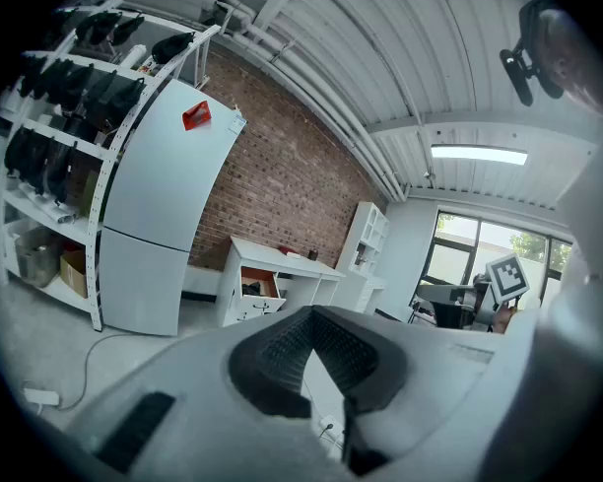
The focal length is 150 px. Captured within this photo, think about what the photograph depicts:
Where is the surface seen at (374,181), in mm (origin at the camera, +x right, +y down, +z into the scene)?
(1485, -1202, 2687)

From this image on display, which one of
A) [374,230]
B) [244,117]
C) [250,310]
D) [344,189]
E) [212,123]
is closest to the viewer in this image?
[212,123]

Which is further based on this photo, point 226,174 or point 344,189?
point 344,189

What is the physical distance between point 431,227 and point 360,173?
1.89 metres

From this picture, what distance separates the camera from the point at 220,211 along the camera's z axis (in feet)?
4.29

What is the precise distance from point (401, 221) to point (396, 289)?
4.906 feet

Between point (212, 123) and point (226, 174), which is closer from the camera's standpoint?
point (212, 123)

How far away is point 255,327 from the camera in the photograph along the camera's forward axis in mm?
80

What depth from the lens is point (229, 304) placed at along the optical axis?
1020mm

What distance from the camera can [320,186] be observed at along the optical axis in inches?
76.05

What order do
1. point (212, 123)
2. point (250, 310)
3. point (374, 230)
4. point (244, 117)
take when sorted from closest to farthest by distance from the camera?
1. point (212, 123)
2. point (250, 310)
3. point (244, 117)
4. point (374, 230)

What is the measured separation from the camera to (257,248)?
1382mm

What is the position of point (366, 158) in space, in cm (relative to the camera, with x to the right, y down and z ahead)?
(105.0, -136.1, 211.2)

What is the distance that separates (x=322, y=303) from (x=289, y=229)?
1.00 meters

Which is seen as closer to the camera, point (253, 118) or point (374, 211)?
point (253, 118)

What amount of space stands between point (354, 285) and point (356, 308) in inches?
13.42

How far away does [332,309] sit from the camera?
0.10 m

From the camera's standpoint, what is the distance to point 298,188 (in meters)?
1.74

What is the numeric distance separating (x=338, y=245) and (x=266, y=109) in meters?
2.16

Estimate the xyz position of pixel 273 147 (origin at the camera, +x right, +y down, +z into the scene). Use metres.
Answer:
(-0.311, -1.007, 1.427)

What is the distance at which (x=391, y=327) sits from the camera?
6.9 cm

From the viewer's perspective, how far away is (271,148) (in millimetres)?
1417

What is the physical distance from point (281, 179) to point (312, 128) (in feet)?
2.75
